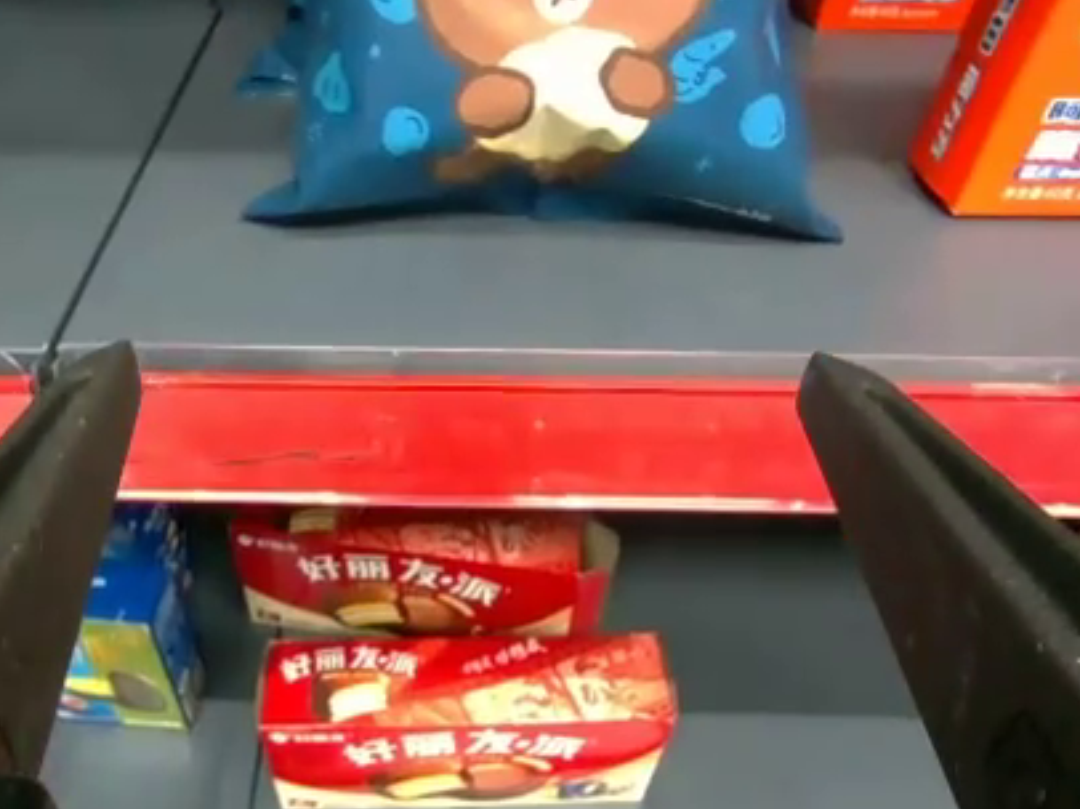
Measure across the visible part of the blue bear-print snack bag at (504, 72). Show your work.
True size ≈ 15.9 cm
Edges: (298, 66), (798, 81)
Size in pixels = √((798 − 298)² + (81 − 66)²) = 500 px
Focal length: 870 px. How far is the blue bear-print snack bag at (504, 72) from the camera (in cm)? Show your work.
Distance from the camera = focal length × true size ÷ size in pixels = 870 × 15.9 ÷ 500 = 27.7 cm
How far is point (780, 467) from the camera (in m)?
0.257
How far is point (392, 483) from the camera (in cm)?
26.5
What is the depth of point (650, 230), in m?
0.303
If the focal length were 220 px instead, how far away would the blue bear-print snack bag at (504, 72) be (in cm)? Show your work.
Distance from the camera = focal length × true size ÷ size in pixels = 220 × 15.9 ÷ 500 = 7.0 cm
